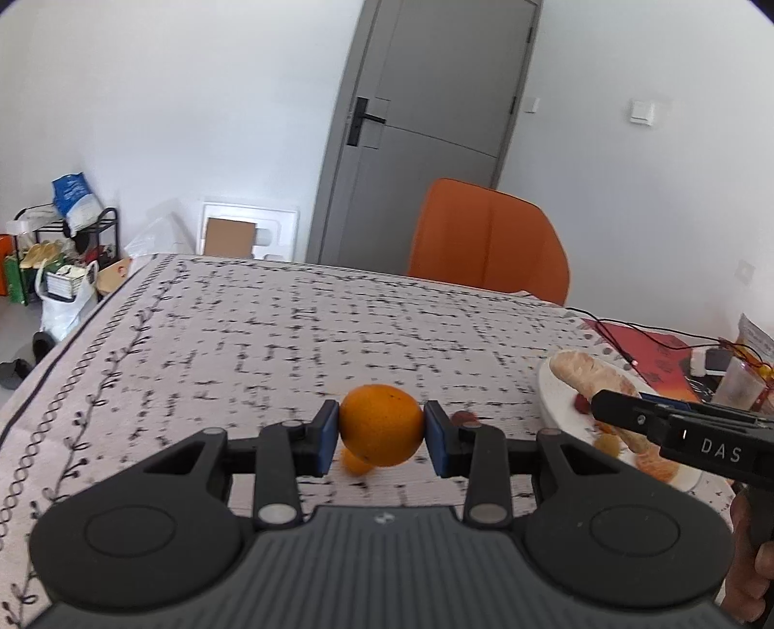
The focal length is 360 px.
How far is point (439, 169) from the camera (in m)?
1.631
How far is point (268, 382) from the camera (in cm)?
26.7
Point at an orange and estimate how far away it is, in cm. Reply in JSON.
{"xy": [380, 420], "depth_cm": 12.9}
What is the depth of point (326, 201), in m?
1.596
